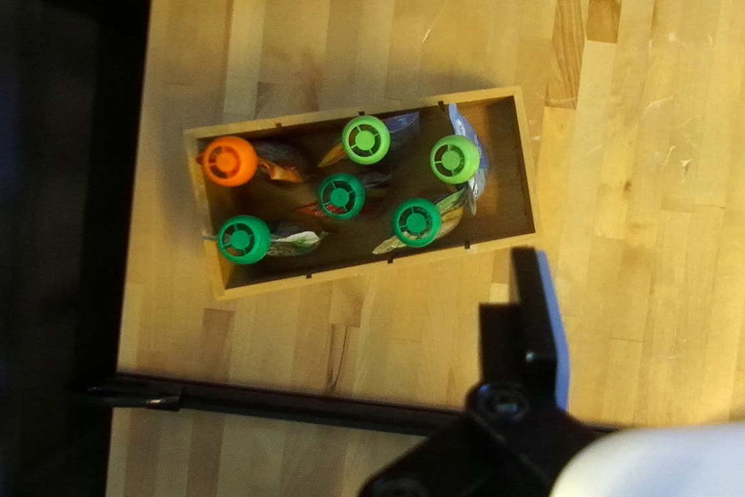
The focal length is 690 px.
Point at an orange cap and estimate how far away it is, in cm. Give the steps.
Position in the image: (230, 160)
Endpoints: (203, 169), (255, 153)
Span in pixels = √((255 - 203)² + (169 - 153)²) = 54 px
Actual span ≈ 3.5 cm
Distance = focal length · actual span / span in pixels = 690 · 3.5 / 54 = 44.7 cm
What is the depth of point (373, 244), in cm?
53.1
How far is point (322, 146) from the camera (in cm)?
55.4
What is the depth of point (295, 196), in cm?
51.4
